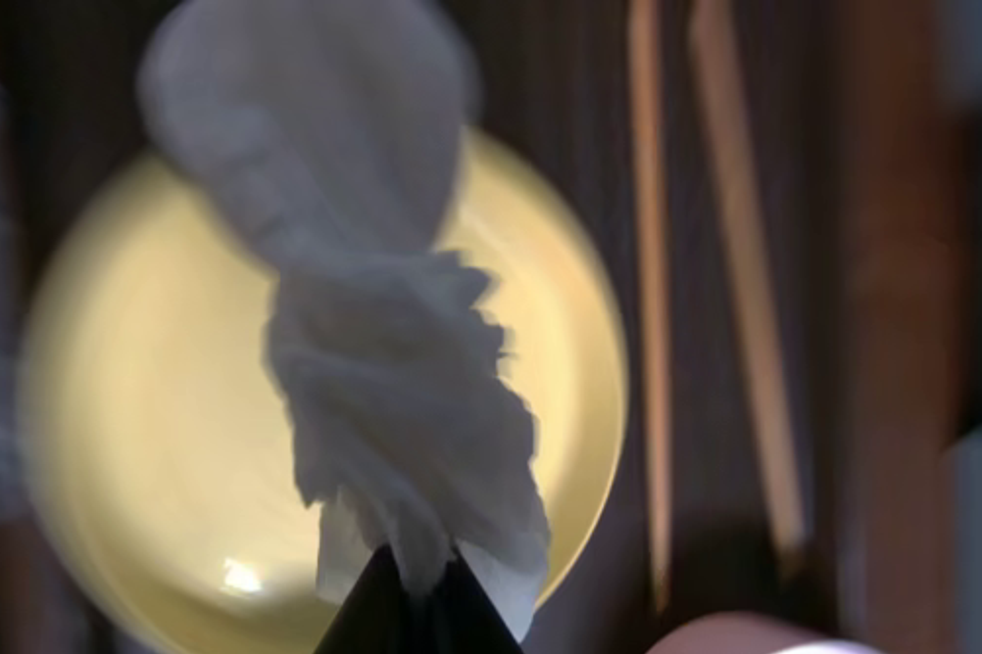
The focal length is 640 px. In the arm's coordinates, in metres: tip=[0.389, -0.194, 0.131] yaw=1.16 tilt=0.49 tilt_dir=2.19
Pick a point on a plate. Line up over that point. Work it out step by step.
Plate: pixel (181, 525)
Going straight down, the gripper lands at: (307, 434)
Gap right in the image ≈ -0.043 m
Gap up in the image ≈ -0.030 m
Image right, in the arm's axes = (cos(yaw), sin(yaw)) = (cos(1.16), sin(1.16)) = (0.399, 0.917)
Image up, in the arm's axes = (-sin(yaw), cos(yaw)) = (-0.917, 0.399)
Move = gap right × image right + gap up × image up = -0.043 × (0.399, 0.917) + (-0.030) × (-0.917, 0.399) = (0.010, -0.051) m
New position = tip + move = (0.389, -0.194) + (0.010, -0.051) = (0.399, -0.245) m
Length of the move = √(0.010² + (-0.051)²) = 0.052 m
Lined up to begin with (within 0.02 m)? 0.052 ≥ 0.02, so no
